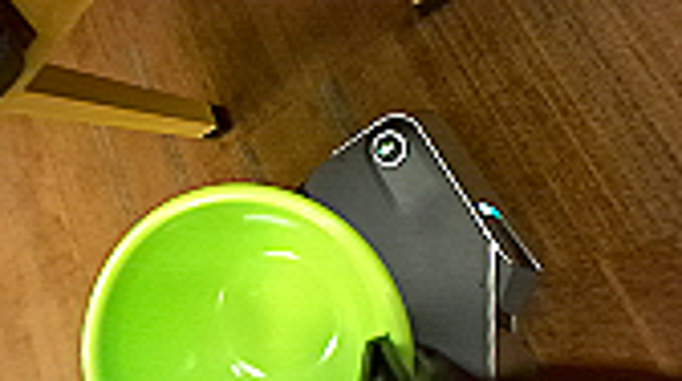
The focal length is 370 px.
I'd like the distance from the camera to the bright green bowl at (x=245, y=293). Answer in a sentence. Its depth is about 16.0 centimeters.
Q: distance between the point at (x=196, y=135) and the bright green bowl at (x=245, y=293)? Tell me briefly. Roughly 97.6 centimeters in a straight line.
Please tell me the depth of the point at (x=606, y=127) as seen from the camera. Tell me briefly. About 66.6 centimeters.
